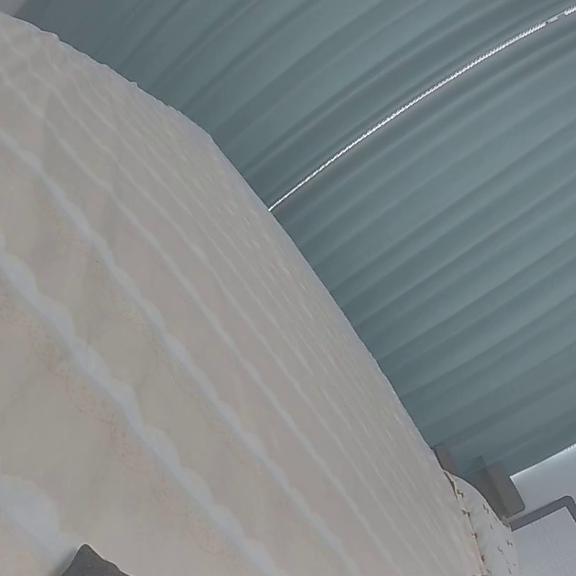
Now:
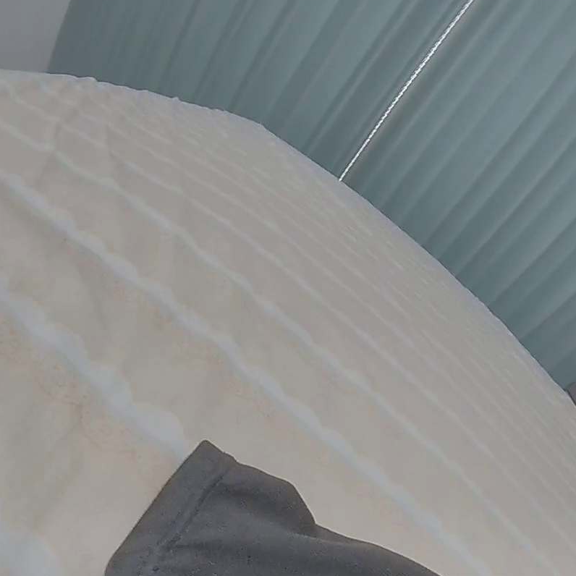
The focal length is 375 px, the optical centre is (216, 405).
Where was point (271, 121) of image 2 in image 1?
[220, 134]
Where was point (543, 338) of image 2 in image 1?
[421, 399]
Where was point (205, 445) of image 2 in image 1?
[86, 552]
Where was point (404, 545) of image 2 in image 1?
out of view
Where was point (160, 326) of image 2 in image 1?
[49, 366]
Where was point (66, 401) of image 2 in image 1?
out of view
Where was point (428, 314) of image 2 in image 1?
[328, 370]
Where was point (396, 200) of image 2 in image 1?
[314, 245]
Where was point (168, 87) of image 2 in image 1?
[130, 69]
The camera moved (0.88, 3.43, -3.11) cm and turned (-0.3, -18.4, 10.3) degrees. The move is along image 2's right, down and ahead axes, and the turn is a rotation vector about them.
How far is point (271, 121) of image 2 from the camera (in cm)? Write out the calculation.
Match in image 1: (220, 134)
Lens distortion: too large to triangulate
Depth ≈ 130.4 cm
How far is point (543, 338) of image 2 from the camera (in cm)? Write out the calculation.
Match in image 1: (421, 399)
Lens distortion: too large to triangulate
Depth ≈ 124.9 cm
